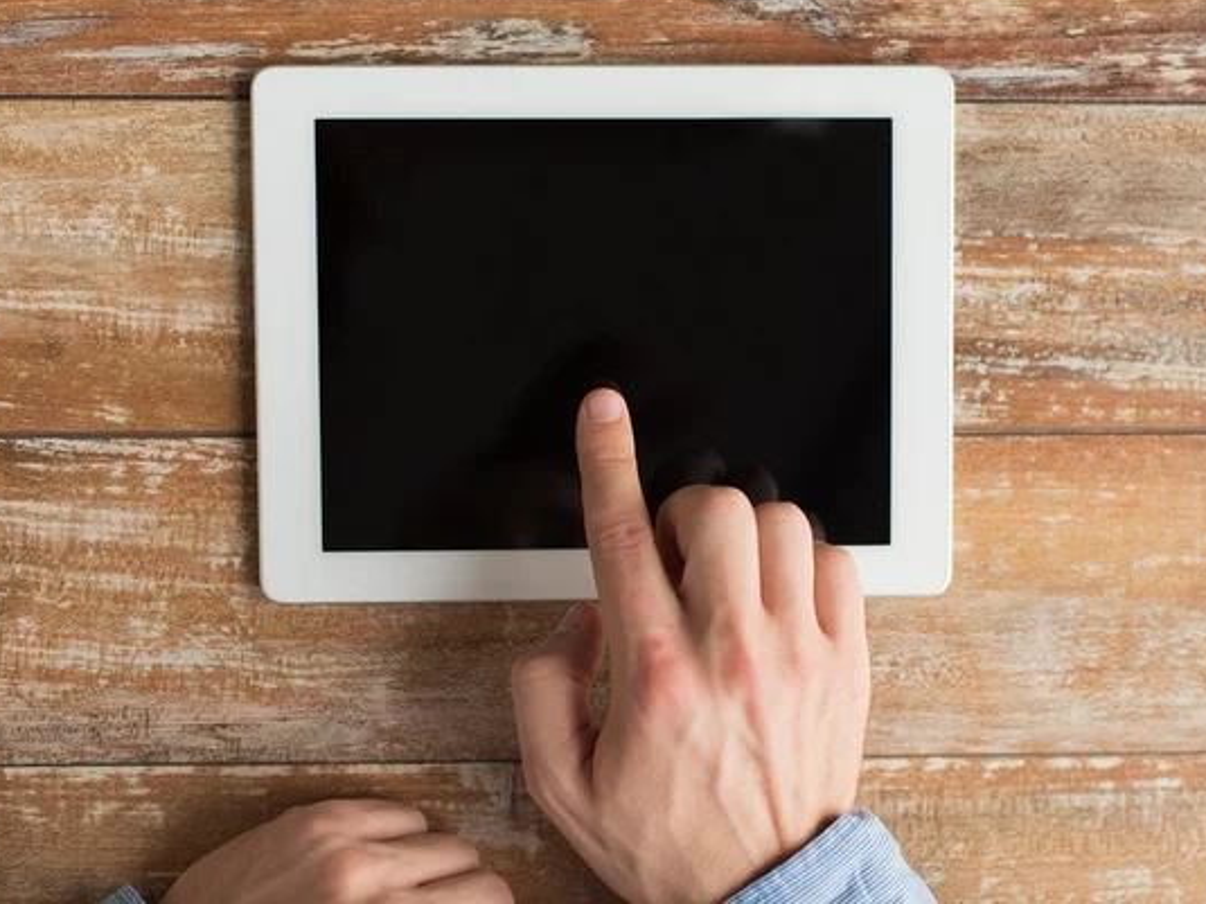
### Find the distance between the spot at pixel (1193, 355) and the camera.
about 67.6 cm

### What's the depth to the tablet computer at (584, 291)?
about 65.0 cm

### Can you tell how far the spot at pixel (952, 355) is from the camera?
about 66.5 cm

